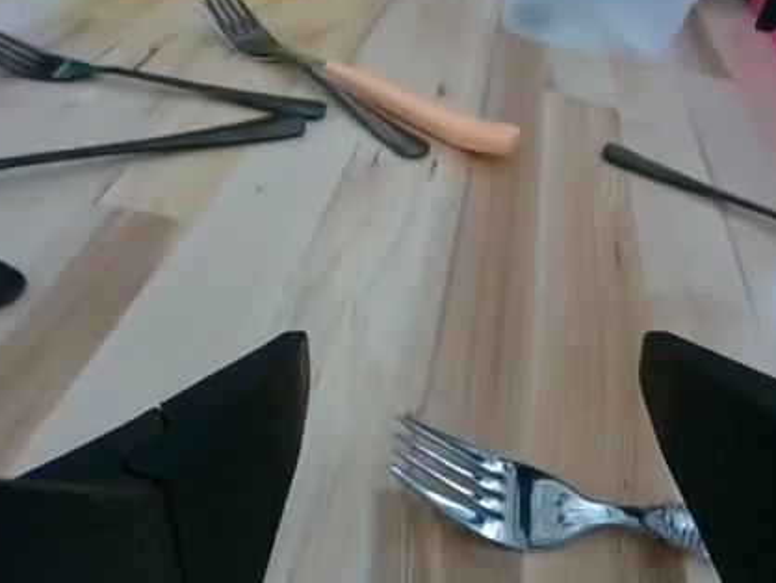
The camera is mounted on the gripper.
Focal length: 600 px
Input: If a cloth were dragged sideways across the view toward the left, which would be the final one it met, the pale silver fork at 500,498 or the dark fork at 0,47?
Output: The dark fork.
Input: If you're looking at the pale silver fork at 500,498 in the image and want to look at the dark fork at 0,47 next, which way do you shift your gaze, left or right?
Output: Left.
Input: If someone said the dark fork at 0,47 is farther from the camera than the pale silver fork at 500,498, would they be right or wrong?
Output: Right.
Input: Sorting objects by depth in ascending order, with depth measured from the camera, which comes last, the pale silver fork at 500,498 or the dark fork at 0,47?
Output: The dark fork.
